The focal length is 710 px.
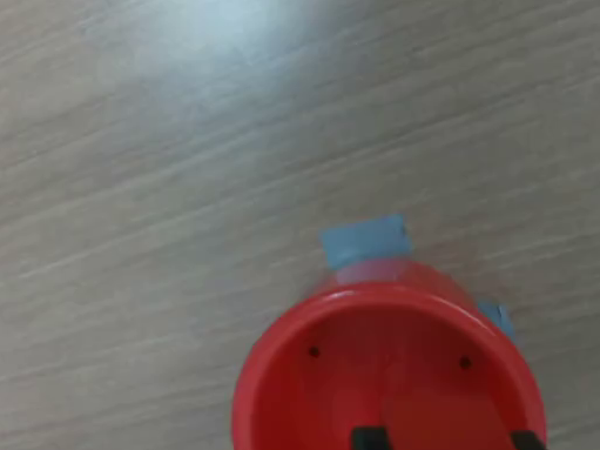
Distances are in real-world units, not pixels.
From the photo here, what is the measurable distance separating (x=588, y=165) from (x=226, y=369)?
0.165 meters

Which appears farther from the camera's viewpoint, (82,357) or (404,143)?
(82,357)

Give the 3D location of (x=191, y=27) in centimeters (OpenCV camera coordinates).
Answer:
(-4.2, -7.6, 27.9)

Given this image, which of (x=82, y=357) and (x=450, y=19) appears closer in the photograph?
(x=450, y=19)

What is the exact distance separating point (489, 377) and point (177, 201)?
0.455ft

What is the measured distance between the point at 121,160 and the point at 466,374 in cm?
16.2

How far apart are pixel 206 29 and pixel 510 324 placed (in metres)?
0.165

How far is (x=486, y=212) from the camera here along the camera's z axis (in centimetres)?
27.6

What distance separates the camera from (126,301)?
30.5 centimetres

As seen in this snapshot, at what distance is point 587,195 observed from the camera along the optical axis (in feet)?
0.885

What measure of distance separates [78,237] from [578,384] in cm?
21.1

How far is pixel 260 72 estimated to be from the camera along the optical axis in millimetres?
278

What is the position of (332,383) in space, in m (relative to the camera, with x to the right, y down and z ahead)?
(0.013, 0.064, 0.291)

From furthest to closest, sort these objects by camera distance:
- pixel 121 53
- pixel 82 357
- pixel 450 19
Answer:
pixel 82 357
pixel 121 53
pixel 450 19

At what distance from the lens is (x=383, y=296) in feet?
0.693

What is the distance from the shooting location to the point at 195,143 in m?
0.288

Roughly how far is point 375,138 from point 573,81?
74mm

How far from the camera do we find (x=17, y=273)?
0.310 metres

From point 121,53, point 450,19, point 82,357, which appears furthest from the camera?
point 82,357

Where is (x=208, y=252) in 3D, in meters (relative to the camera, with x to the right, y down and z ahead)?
(-0.038, 0.011, 0.295)

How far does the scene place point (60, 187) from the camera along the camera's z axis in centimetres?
29.9

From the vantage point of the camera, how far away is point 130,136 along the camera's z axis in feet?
0.954
